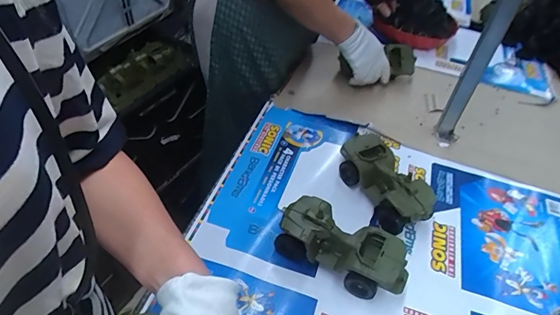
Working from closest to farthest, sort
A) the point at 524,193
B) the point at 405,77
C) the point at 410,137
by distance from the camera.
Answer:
the point at 524,193, the point at 410,137, the point at 405,77

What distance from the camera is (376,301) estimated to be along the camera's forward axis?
537 mm

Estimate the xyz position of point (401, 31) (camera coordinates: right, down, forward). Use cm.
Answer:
(31.6, -32.7, 99.4)

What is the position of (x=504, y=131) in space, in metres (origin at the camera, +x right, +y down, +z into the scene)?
(0.614, -0.072, 1.047)

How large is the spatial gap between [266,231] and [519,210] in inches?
17.88

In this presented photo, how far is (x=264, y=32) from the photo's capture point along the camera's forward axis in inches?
29.79

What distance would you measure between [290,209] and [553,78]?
35.87 inches

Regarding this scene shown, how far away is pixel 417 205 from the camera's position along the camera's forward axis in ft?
1.901

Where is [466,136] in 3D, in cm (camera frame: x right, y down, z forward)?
(39.3, -4.5, 80.5)

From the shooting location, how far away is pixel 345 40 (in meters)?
0.791

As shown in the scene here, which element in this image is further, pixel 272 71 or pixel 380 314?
pixel 272 71

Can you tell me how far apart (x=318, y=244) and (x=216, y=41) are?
1.584 feet

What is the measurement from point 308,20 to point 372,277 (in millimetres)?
485

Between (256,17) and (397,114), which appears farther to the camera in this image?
(397,114)

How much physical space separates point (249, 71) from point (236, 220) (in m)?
0.361

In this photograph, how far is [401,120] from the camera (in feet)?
2.796

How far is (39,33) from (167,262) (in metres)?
0.191

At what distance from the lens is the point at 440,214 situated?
0.653 m

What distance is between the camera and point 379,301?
538 millimetres

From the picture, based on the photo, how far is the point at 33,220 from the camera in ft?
0.685

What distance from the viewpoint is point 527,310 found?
55.3 cm

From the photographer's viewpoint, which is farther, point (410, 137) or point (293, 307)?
point (410, 137)

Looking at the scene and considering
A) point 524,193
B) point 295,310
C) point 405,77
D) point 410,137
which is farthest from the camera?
point 405,77
